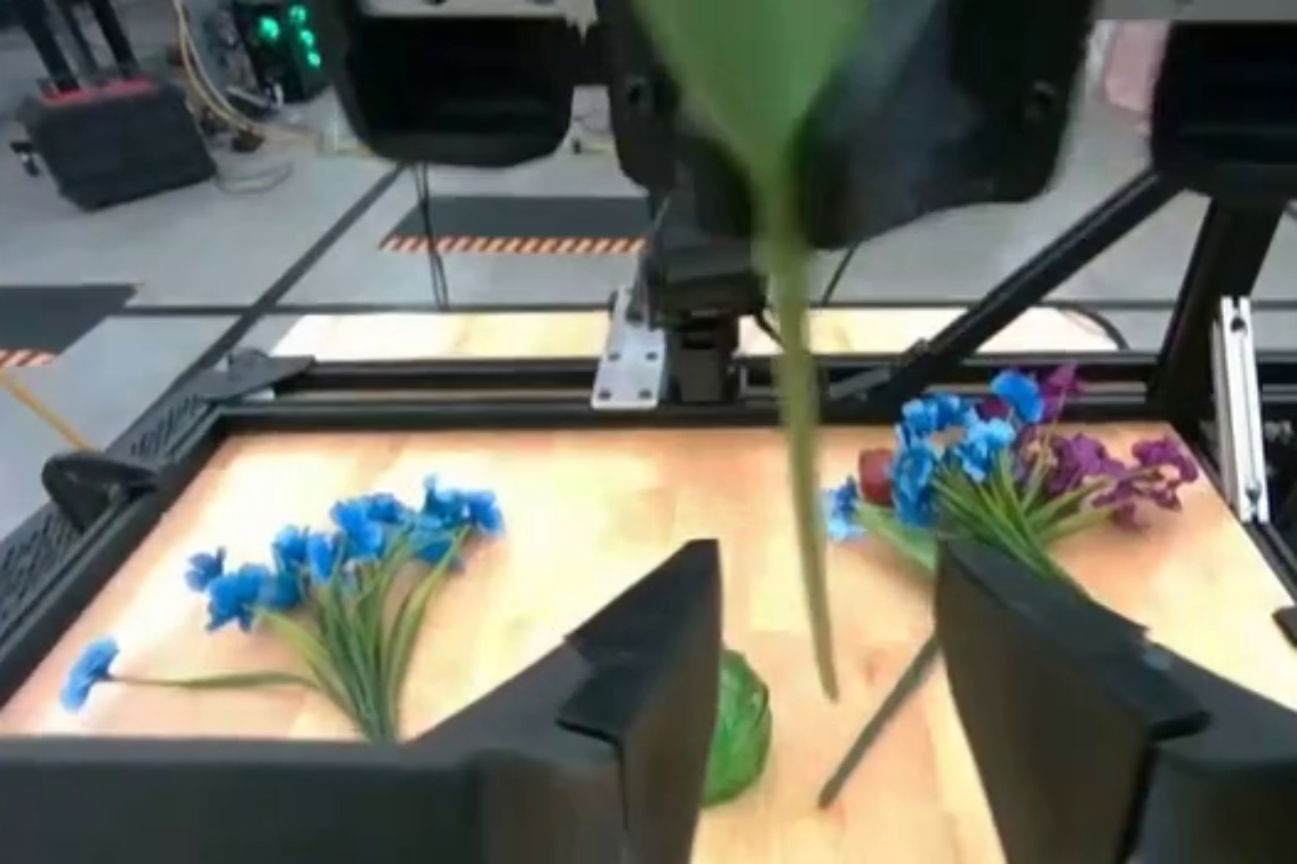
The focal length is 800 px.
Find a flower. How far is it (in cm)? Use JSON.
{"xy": [92, 668], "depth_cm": 39.6}
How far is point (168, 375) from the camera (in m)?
2.293
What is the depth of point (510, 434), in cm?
60.4
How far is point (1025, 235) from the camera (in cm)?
302.4
